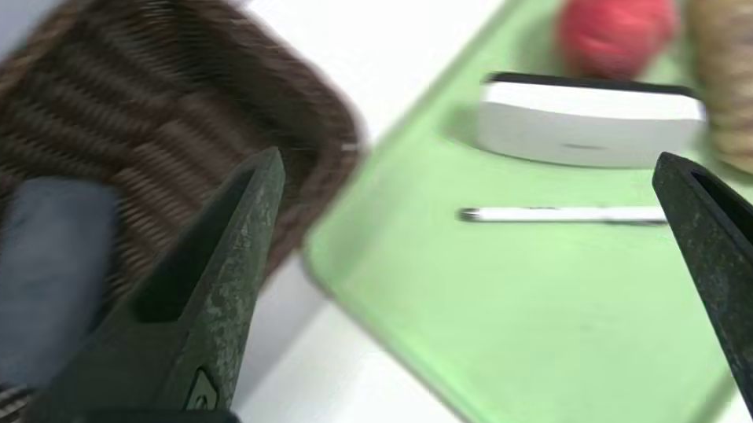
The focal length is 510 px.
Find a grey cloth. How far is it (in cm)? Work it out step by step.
Position in the image: (48, 277)
Opposite edges: (19, 386), (73, 179)
Span in the image = √((73 - 19)² + (386 - 179)²) = 214 px
Real span ≈ 12.2 cm
Distance from the camera = focal length × real span / span in the image = 510 × 12.2 / 214 = 29.1 cm
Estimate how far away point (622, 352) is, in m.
0.31
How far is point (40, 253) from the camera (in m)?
0.30
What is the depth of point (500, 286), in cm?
32.9
